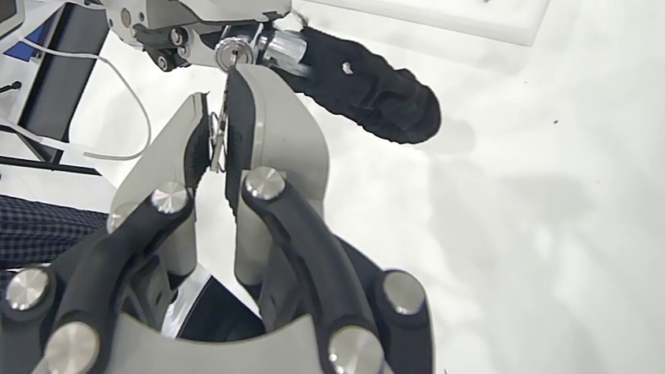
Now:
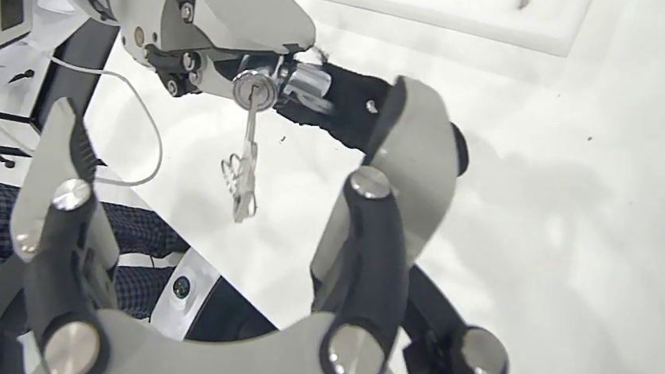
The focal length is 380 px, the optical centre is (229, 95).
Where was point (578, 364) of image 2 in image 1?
[554, 340]
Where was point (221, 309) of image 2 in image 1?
[212, 309]
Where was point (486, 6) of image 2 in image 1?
[455, 0]
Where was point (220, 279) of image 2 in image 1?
[208, 282]
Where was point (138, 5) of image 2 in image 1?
out of view
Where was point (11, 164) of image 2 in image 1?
out of view
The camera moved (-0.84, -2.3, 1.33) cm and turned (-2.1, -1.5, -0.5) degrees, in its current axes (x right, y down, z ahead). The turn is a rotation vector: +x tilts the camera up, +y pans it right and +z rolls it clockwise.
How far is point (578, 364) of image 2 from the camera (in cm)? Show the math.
Same point in image 1: (554, 340)
Lens distortion: too large to triangulate
Depth by eye ≈ 29.1 cm
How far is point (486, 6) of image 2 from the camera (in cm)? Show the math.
Same point in image 1: (455, 0)
Lens distortion: too large to triangulate
Depth by eye ≈ 37.4 cm
